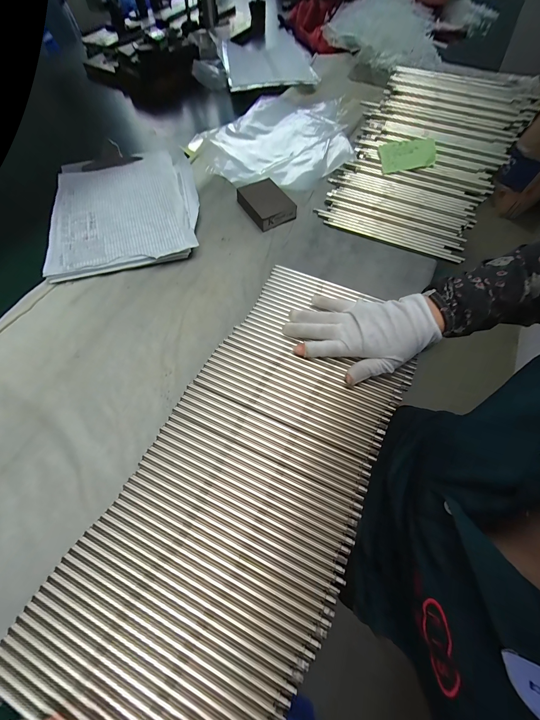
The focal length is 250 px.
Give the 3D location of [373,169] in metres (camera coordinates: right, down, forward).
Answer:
(0.197, -0.362, 0.482)

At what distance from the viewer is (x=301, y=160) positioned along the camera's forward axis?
544 millimetres

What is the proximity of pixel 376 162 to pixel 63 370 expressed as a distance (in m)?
0.628

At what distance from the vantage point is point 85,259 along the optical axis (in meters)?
0.390

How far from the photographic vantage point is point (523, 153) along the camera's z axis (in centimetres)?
156.9

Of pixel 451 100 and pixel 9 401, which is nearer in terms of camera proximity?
pixel 9 401

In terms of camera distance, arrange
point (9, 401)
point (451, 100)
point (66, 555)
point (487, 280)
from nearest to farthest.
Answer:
point (66, 555) < point (487, 280) < point (9, 401) < point (451, 100)

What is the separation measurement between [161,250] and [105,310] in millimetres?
122

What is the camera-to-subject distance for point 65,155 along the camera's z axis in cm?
158.1

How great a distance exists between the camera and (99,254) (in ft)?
1.297

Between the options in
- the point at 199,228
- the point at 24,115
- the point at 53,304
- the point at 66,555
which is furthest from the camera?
the point at 24,115

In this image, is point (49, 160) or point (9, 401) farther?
point (49, 160)

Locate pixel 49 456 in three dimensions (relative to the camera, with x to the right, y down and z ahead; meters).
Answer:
(-0.243, 0.106, 0.280)

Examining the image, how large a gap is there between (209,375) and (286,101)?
778mm

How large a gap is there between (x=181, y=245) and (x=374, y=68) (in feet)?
2.672

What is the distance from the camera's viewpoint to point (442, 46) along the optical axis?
0.833 m

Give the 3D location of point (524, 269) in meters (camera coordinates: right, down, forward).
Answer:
(0.264, -0.094, 0.263)

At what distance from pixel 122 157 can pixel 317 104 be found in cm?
52.8

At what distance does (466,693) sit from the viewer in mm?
158

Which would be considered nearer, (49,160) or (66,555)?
(66,555)

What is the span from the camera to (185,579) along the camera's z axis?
0.229m

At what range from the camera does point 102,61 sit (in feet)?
2.402

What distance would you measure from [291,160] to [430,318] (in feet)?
1.584
